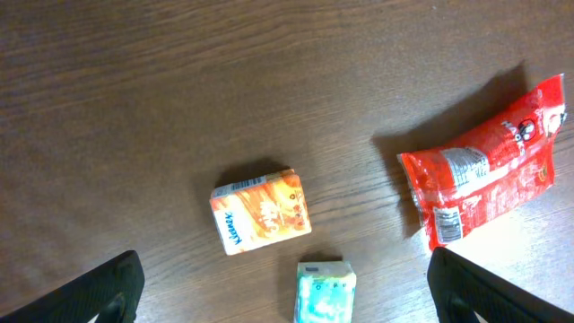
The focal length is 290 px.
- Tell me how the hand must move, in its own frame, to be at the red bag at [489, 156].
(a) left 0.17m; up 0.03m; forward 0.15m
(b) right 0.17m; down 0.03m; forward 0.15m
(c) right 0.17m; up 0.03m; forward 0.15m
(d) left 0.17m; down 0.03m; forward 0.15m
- b
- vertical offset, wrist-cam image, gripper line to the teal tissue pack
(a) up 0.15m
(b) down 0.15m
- b
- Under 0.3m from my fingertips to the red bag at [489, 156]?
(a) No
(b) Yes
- b
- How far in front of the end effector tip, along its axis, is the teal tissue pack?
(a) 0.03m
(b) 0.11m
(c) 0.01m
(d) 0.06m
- b
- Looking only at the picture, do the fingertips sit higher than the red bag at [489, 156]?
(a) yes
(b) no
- b
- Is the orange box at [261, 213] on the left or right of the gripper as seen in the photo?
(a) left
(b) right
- a
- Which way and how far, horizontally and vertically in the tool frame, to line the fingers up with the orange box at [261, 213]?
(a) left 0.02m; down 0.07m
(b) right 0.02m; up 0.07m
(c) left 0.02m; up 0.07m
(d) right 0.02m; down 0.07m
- a
